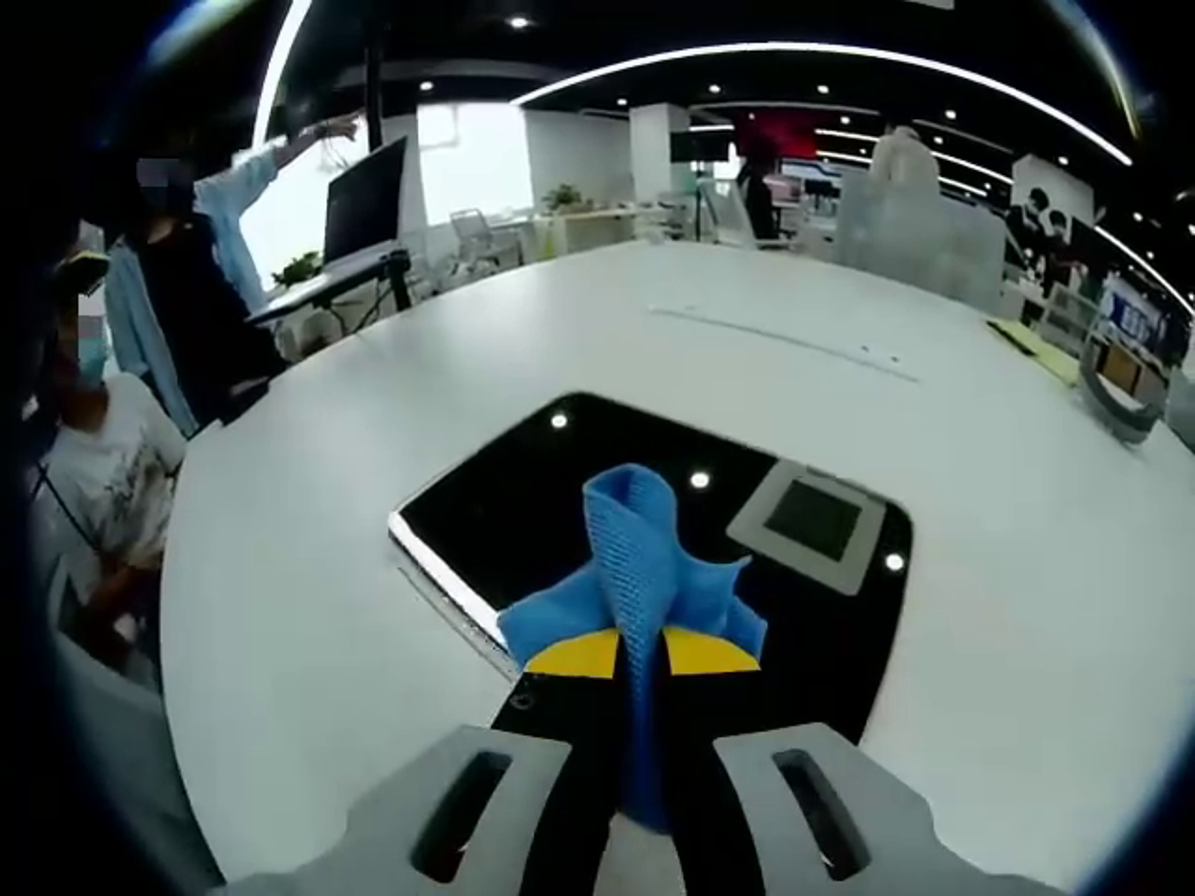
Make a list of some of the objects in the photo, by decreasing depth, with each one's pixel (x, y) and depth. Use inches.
1. black monitor: [813, 187]; 192.6 in
2. green potted plant: [562, 198]; 135.8 in
3. white office chair: [480, 247]; 135.7 in
4. black monitor: [686, 146]; 113.1 in
5. white office chair: [725, 219]; 70.0 in
6. black monitor: [363, 206]; 22.0 in
7. black glass scale: [828, 572]; 5.6 in

